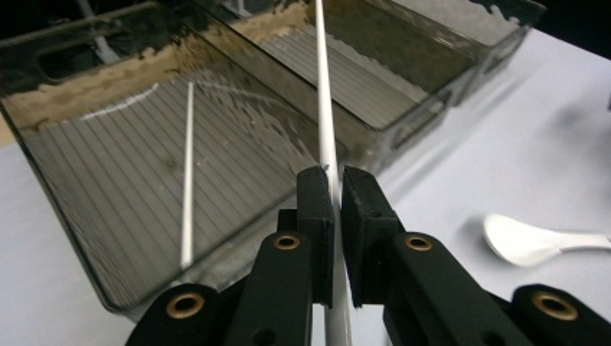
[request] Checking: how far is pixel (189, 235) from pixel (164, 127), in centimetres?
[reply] I get 12 centimetres.
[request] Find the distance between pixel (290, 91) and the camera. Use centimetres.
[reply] Pixel (290, 91) sits about 27 centimetres away.
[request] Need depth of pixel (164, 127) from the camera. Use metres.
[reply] Depth: 0.30 metres.
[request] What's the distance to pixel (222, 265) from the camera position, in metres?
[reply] It's roughly 0.18 metres from the lens.
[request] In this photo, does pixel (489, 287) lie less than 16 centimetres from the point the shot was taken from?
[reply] Nope
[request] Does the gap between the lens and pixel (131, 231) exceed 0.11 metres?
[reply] Yep
